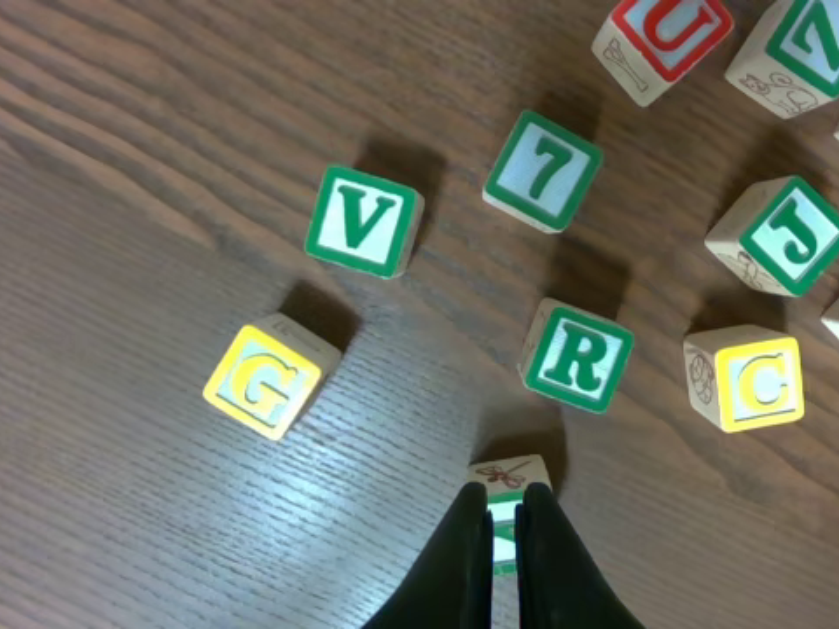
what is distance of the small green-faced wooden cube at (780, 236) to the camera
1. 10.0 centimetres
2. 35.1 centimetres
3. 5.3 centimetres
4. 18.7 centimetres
4
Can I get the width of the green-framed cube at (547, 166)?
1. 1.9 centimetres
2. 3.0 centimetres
2
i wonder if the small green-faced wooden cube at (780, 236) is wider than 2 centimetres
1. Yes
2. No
1
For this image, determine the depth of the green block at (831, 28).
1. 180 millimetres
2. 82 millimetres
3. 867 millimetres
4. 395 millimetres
1
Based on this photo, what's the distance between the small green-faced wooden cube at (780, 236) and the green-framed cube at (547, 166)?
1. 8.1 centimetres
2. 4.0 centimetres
1
